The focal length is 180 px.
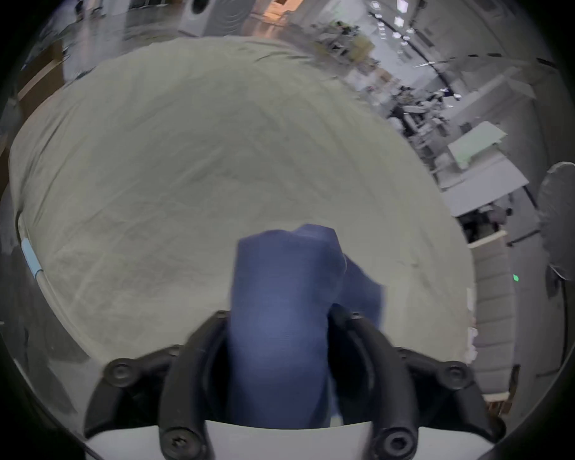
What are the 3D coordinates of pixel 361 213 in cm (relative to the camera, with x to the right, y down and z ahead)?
(12.6, -2.8, 28.8)

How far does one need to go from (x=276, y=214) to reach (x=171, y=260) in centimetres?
12.5

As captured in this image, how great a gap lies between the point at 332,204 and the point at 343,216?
0.025 meters

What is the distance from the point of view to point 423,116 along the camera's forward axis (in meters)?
2.410

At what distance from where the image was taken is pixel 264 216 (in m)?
0.202

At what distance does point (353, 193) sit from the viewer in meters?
0.297

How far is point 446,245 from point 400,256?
520 millimetres

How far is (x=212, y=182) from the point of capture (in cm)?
19.2

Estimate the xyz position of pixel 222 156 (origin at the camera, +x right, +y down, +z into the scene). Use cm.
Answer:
(-8.3, -9.3, 20.7)

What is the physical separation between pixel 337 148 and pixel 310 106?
0.137 metres

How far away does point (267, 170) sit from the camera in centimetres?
22.6

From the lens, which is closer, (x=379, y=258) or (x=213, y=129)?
(x=213, y=129)

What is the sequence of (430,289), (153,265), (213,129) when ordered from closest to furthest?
(153,265)
(213,129)
(430,289)

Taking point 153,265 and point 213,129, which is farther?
point 213,129

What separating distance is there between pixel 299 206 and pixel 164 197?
0.162 metres

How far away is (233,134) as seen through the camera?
0.226m

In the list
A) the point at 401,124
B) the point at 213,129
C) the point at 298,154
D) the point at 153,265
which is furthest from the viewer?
the point at 401,124

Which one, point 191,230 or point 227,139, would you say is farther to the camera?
point 227,139

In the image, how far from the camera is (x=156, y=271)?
13.9 cm

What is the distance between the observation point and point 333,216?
251 millimetres

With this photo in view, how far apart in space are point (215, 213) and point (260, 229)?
53 millimetres

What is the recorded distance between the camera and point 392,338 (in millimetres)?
231

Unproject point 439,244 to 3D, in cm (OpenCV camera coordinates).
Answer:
(55.4, 5.7, 49.7)
